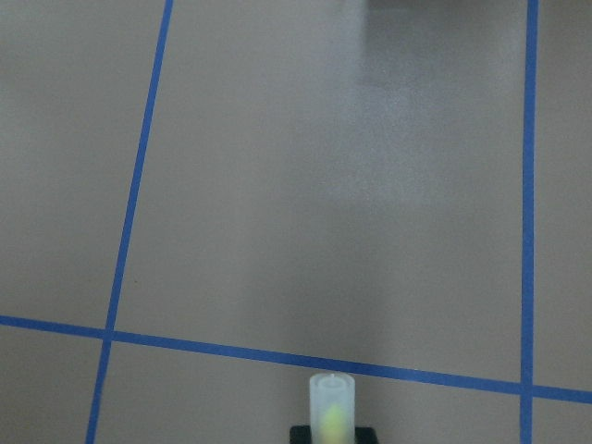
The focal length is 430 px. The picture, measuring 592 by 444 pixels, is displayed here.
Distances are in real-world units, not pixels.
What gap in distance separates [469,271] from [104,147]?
0.411 m

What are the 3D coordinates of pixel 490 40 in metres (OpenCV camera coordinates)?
(0.198, -0.184, 0.434)

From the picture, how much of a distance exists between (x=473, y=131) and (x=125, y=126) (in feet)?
1.231

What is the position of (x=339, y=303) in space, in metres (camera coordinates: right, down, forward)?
(0.042, 0.080, 0.410)

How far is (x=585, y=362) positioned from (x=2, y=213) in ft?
2.024

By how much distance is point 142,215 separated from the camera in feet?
1.514

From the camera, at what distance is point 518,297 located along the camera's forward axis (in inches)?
15.18

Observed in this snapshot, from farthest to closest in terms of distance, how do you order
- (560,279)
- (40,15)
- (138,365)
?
(40,15)
(138,365)
(560,279)

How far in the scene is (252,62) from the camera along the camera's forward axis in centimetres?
47.5

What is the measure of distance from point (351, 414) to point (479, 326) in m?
0.272

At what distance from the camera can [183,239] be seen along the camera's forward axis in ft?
1.473

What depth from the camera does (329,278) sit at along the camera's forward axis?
41.6 cm

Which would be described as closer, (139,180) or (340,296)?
(340,296)

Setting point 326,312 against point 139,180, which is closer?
point 326,312

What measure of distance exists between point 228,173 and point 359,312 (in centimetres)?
19.6

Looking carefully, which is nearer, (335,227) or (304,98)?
(335,227)

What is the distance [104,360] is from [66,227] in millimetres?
153

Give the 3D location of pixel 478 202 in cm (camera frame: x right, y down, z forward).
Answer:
(17.4, -1.7, 40.7)

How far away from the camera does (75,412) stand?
1.418ft

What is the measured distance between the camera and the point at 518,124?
0.414 m

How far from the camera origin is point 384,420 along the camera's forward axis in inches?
15.16

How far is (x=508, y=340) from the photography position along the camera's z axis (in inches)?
14.97

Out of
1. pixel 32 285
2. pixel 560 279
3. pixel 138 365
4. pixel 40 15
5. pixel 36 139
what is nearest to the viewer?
pixel 560 279
